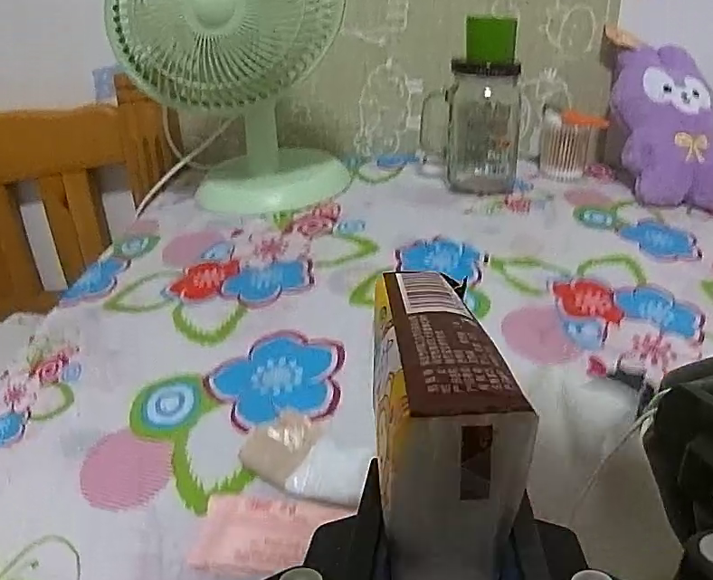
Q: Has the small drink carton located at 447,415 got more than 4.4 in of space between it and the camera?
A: no
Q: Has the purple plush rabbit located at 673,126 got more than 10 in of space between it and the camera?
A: yes
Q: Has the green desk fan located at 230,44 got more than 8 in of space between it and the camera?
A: yes
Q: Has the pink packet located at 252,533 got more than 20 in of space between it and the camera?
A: no
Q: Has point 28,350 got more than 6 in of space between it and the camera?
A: yes
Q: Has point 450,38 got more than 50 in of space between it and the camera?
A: no
